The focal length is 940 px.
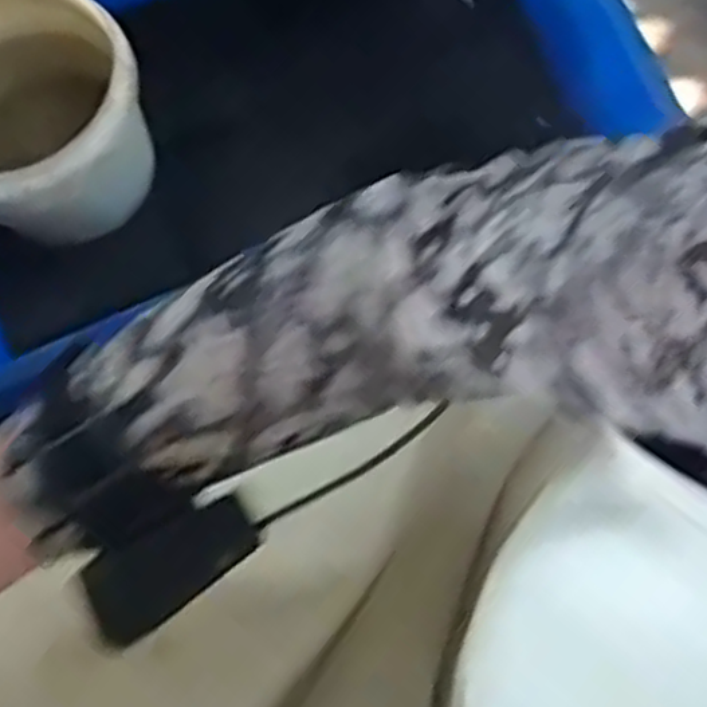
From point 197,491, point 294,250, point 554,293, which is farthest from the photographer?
point 197,491

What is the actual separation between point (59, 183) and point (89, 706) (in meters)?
0.33

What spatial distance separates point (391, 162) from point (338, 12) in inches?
4.79

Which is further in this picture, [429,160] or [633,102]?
[429,160]

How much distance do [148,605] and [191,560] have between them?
23mm

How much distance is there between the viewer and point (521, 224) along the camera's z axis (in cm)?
26.5

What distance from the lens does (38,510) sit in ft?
1.16

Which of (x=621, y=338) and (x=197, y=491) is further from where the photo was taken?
(x=197, y=491)

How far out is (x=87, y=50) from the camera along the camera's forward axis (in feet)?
2.27

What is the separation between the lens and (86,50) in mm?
690

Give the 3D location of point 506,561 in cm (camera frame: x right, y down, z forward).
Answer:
(4.9, 6.6, 30.9)

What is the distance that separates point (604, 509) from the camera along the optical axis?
26.2cm

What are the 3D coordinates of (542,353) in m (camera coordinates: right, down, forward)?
(0.052, 0.000, 0.261)

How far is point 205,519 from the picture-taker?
1.244ft

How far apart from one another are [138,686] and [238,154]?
0.43m

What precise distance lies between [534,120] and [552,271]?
52.4 cm

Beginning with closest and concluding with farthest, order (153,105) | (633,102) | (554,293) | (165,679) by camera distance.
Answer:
(554,293), (165,679), (633,102), (153,105)

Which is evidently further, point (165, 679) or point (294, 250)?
point (165, 679)

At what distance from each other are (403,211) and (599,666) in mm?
148

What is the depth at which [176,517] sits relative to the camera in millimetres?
374

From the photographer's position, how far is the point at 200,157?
2.412 feet

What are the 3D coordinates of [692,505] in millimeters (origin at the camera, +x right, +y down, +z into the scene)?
(81, 36, 229)

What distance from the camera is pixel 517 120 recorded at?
0.73m
